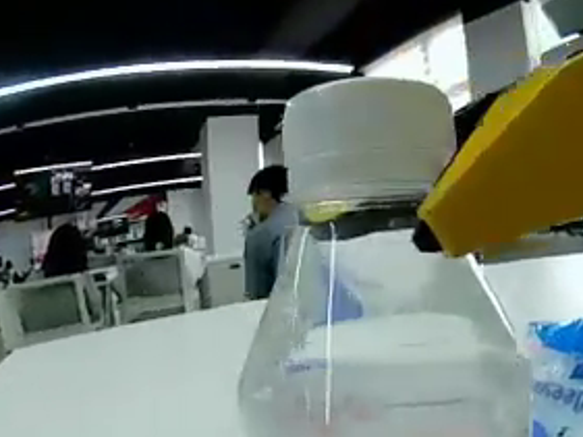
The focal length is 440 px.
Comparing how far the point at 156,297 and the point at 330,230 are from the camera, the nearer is the point at 330,230.
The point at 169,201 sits 629 centimetres from the camera.
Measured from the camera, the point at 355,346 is 7 centimetres away.
